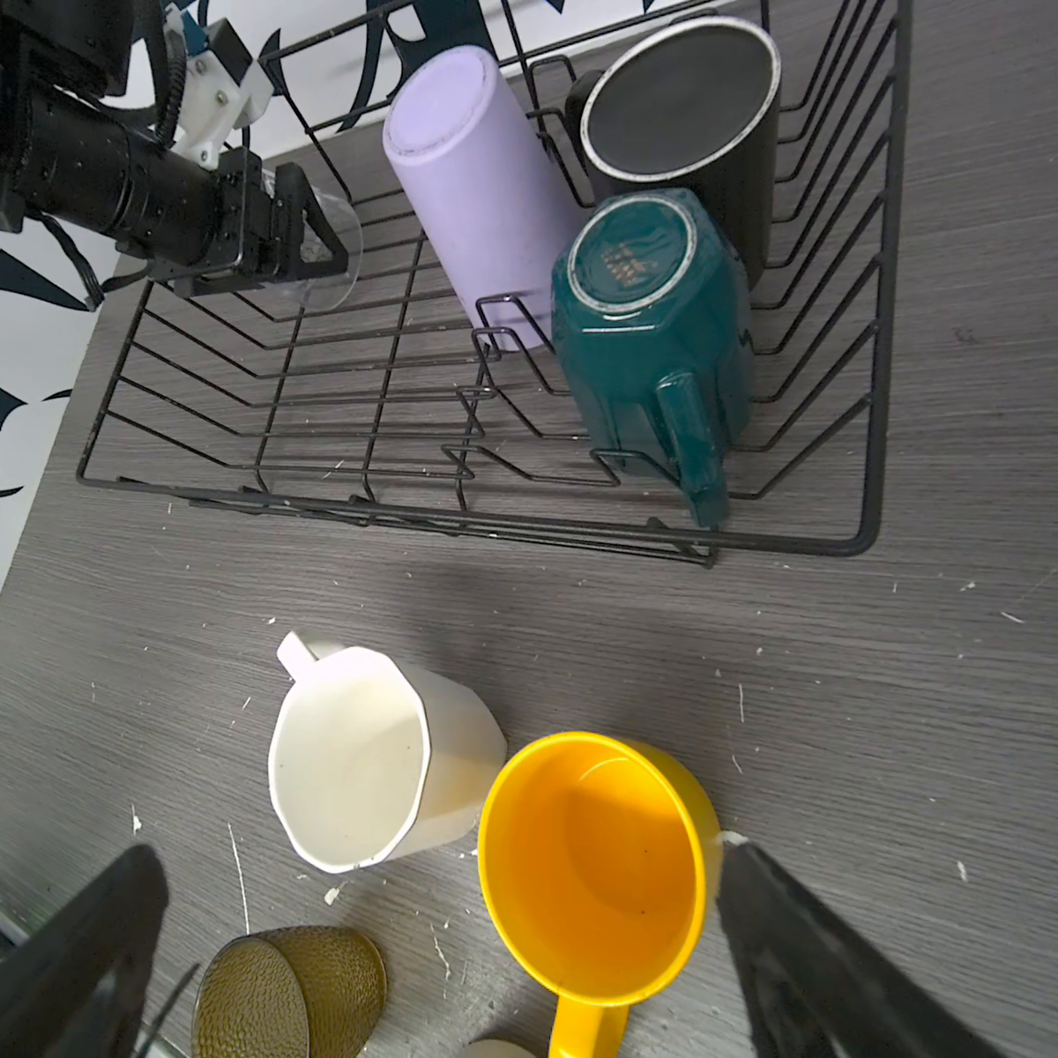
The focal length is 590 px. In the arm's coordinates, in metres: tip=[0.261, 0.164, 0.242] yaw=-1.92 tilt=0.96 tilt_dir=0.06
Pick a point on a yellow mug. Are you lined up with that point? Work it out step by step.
Yellow mug: pixel (597, 846)
Where the gripper would land if it went straight down: (697, 822)
Error right in the picture ≈ -0.047 m
Error up in the picture ≈ -0.011 m
Picture right, in the arm's axes = (cos(yaw), sin(yaw)) = (cos(-1.92), sin(-1.92)) = (-0.342, -0.940)
Picture up, in the arm's axes = (-sin(yaw), cos(yaw)) = (0.940, -0.342)
Move = error right × picture right + error up × picture up = -0.047 × (-0.342, -0.940) + (-0.011) × (0.940, -0.342) = (0.006, 0.048) m
New position = tip + move = (0.261, 0.164) + (0.006, 0.048) = (0.267, 0.212) m
Distance to move = √(0.006² + 0.048²) = 0.048 m
Lined up (within 0.02 m)? 0.048 ≥ 0.02, so no
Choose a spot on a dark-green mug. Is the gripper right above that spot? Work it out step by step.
Dark-green mug: pixel (650, 277)
Where the gripper would land if it went straight down: (697, 822)
Error right in the picture ≈ 0.032 m (as if seen from straight overhead; perspective puts the point's pixel left of the landing spot)
Error up in the picture ≈ 0.171 m
Picture right, in the arm's axes = (cos(yaw), sin(yaw)) = (cos(-1.92), sin(-1.92)) = (-0.342, -0.940)
Picture up, in the arm's axes = (-sin(yaw), cos(yaw)) = (0.940, -0.342)
Move = error right × picture right + error up × picture up = 0.032 × (-0.342, -0.940) + 0.171 × (0.940, -0.342) = (0.150, -0.089) m
New position = tip + move = (0.261, 0.164) + (0.150, -0.089) = (0.411, 0.075) m
Distance to move = √(0.150² + (-0.089)²) = 0.174 m
Lined up (within 0.02 m)? 0.174 ≥ 0.02, so no
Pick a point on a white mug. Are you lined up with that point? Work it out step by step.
White mug: pixel (385, 740)
Where the gripper would land if it went straight down: (697, 822)
Error right in the picture ≈ -0.148 m
Error up in the picture ≈ 0.035 m
Picture right, in the arm's axes = (cos(yaw), sin(yaw)) = (cos(-1.92), sin(-1.92)) = (-0.342, -0.940)
Picture up, in the arm's axes = (-sin(yaw), cos(yaw)) = (0.940, -0.342)
Move = error right × picture right + error up × picture up = -0.148 × (-0.342, -0.940) + 0.035 × (0.940, -0.342) = (0.084, 0.127) m
New position = tip + move = (0.261, 0.164) + (0.084, 0.127) = (0.345, 0.291) m
Distance to move = √(0.084² + 0.127²) = 0.152 m
Lined up (within 0.02 m)? 0.152 ≥ 0.02, so no
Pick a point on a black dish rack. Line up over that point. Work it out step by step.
Black dish rack: pixel (368, 413)
Where the gripper would land if it went straight down: (697, 822)
Error right in the picture ≈ -0.196 m
Error up in the picture ≈ 0.261 m
Picture right, in the arm's axes = (cos(yaw), sin(yaw)) = (cos(-1.92), sin(-1.92)) = (-0.342, -0.940)
Picture up, in the arm's axes = (-sin(yaw), cos(yaw)) = (0.940, -0.342)
Move = error right × picture right + error up × picture up = -0.196 × (-0.342, -0.940) + 0.261 × (0.940, -0.342) = (0.312, 0.095) m
New position = tip + move = (0.261, 0.164) + (0.312, 0.095) = (0.573, 0.259) m
Distance to move = √(0.312² + 0.095²) = 0.326 m
Already lined up (within 0.02 m)? 0.326 ≥ 0.02, so no
